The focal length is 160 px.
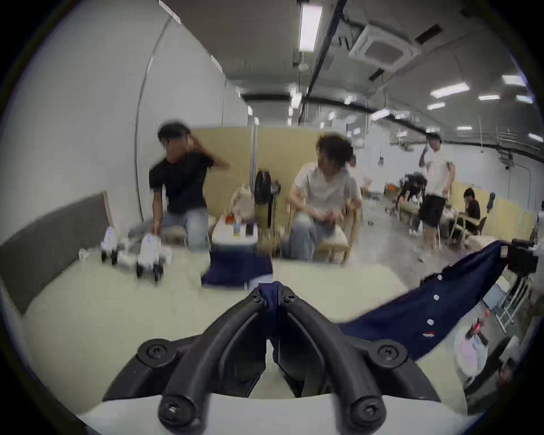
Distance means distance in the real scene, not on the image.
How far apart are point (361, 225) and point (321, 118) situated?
5070mm

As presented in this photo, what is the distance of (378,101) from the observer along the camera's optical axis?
4325mm

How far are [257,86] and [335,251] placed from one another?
261.33 inches

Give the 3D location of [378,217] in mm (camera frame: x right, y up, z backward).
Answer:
(2514, 11, -3272)

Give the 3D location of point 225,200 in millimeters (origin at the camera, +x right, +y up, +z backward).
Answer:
(-535, 202, -1772)

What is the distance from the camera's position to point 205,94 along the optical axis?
2.063 meters

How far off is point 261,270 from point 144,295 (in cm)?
53.8

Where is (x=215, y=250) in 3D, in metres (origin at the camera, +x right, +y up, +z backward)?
(-0.283, -0.158, -0.757)

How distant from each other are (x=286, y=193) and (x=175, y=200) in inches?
42.01

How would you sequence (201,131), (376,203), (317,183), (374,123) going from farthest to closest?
(374,123) → (376,203) → (201,131) → (317,183)

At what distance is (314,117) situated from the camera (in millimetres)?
5560

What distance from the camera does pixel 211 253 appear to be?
749mm

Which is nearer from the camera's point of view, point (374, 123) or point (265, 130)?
point (265, 130)

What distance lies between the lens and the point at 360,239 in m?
2.213

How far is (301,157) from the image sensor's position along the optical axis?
1571mm

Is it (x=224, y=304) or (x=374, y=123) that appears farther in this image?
(x=374, y=123)

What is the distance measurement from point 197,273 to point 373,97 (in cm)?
770.5

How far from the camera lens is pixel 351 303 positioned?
55.0 cm

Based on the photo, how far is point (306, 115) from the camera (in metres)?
5.501

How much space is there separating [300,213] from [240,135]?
1.113 metres

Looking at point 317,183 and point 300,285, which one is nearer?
point 300,285

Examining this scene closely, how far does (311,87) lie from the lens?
13.050ft

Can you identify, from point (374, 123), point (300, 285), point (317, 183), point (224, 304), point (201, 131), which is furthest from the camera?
point (374, 123)
